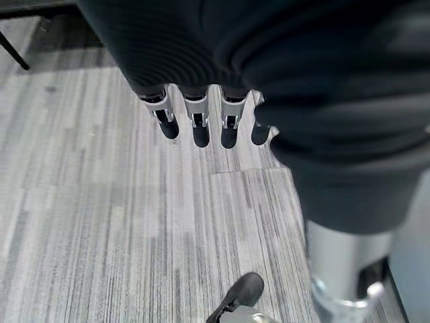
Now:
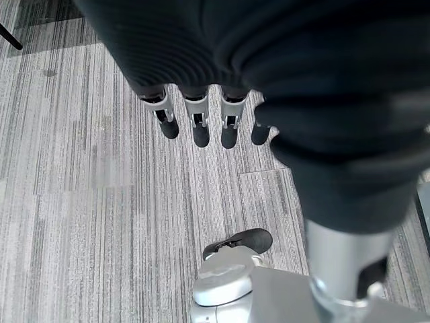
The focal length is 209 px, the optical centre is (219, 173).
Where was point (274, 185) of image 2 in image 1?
[240, 184]
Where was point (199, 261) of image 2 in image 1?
[169, 249]
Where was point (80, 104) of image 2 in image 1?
[75, 114]
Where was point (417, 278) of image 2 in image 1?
hidden
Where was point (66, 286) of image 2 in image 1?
[40, 271]
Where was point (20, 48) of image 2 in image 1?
[27, 68]
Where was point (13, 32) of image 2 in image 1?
[22, 56]
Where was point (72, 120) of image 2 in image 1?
[66, 127]
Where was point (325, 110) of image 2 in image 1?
on the gripper
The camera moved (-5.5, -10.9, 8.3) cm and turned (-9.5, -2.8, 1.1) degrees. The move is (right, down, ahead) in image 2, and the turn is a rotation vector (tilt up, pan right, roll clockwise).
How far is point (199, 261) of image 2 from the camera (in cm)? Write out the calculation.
Same point in image 1: (169, 249)
Lens distortion: small
With the camera's turn undone = (169, 249) rotated by (9.5, 2.8, -1.1) degrees = (183, 212)
Shift in y = 212 - 261 = -49 px
Pixels from centre = 212 - 173 = 39 px
Depth = (focal length × move down - pixels from centre × move ahead) / shift = (209 × (-10.9) - 39 × 8.3) / (-49) = (-2278.1 - 323.7) / (-49) = -2601.8 / (-49) = 53.1 cm
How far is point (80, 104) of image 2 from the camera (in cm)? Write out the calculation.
Same point in image 1: (75, 114)
Lens distortion: small
With the camera's turn undone = (75, 114) rotated by (9.5, 2.8, -1.1) degrees = (80, 80)
Shift in y = 80 - 104 = -24 px
Pixels from centre = 80 - 173 = -93 px
Depth = (focal length × move down - pixels from centre × move ahead) / shift = (209 × (-10.9) - (-93) × 8.3) / (-24) = (-2278.1 - (-771.9)) / (-24) = -1506.2 / (-24) = 62.8 cm
